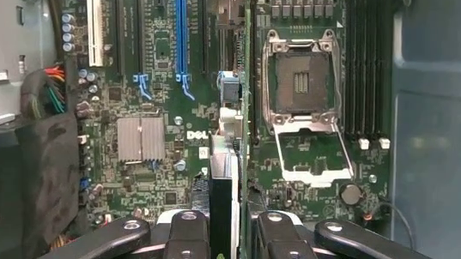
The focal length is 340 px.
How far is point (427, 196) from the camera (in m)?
0.28
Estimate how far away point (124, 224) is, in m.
0.10
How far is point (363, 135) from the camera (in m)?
0.33
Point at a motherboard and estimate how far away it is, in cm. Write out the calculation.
Position in the image: (161, 64)
Endpoints: (79, 84), (389, 60)
Apparent span = sqrt((389 - 79)**2 + (84 - 60)**2) = 311 px
Real span ~ 30.4 cm
Distance = focal length * real span / apparent span = 340 * 30.4 / 311 = 33.2 cm
